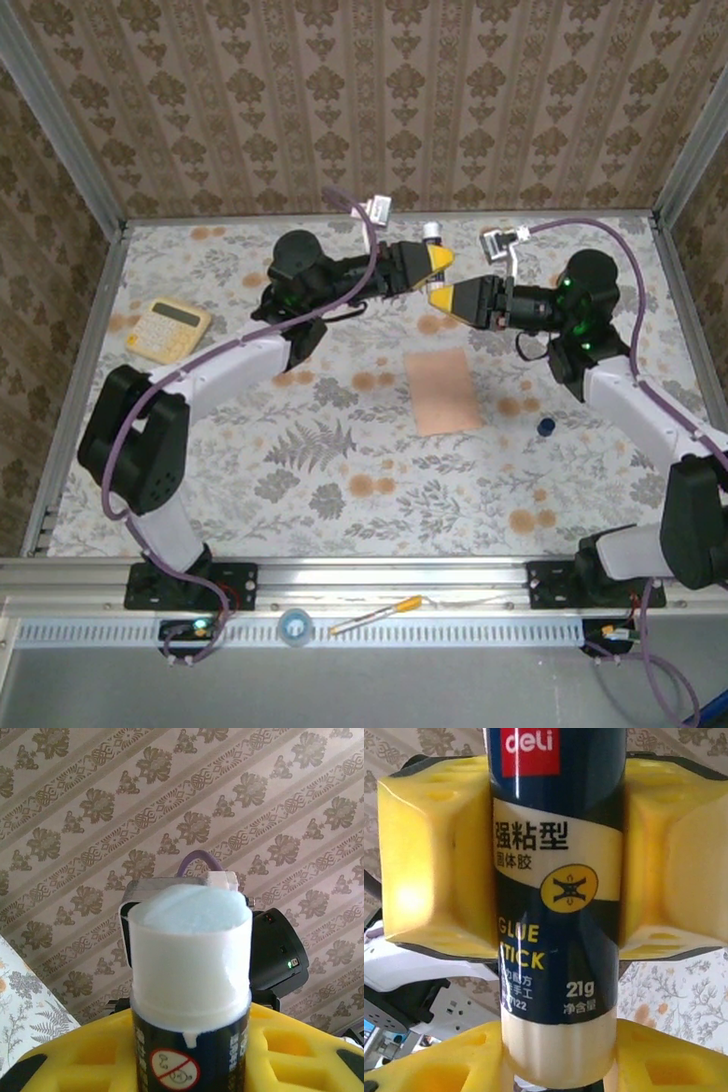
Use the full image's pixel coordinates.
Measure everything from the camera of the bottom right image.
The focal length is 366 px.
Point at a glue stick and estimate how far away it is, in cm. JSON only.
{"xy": [555, 881], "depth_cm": 6.0}
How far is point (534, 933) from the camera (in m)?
0.06
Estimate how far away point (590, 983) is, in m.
0.07
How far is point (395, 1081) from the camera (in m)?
0.06
